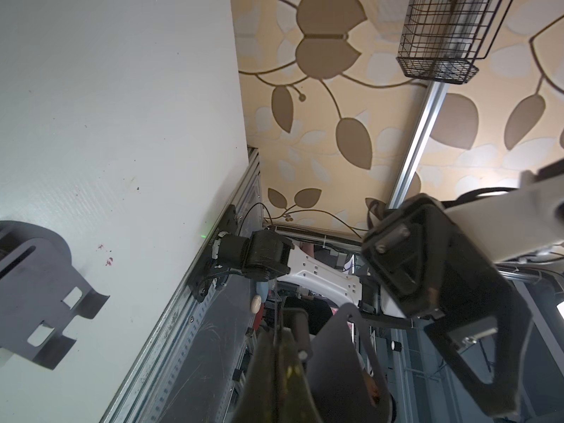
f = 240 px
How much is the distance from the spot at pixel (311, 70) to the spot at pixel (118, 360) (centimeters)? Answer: Around 59.7 cm.
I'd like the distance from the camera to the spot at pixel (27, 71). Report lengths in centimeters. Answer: Around 15.7 cm.
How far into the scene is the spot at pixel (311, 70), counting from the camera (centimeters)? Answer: Around 54.0 cm.
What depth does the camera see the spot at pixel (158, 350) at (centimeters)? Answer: Around 34.3 cm.
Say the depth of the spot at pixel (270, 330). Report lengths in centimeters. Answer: Around 9.5 cm.
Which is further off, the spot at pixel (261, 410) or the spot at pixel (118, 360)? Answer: The spot at pixel (118, 360).
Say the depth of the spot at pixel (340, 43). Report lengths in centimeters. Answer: Around 49.7 cm.
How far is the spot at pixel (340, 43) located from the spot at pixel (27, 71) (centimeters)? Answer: Around 51.1 cm.
